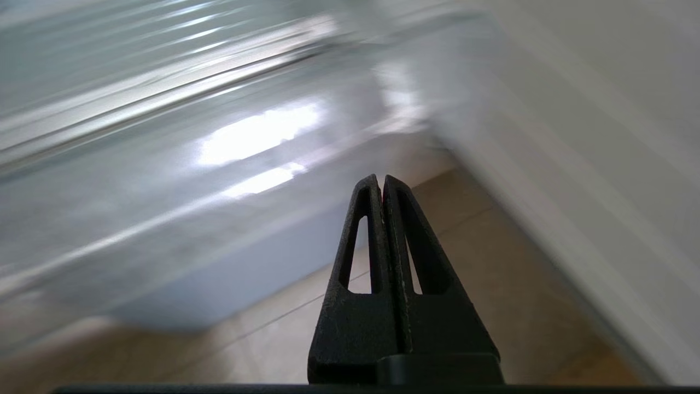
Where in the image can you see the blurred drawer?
[163, 163]

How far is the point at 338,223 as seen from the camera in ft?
3.109
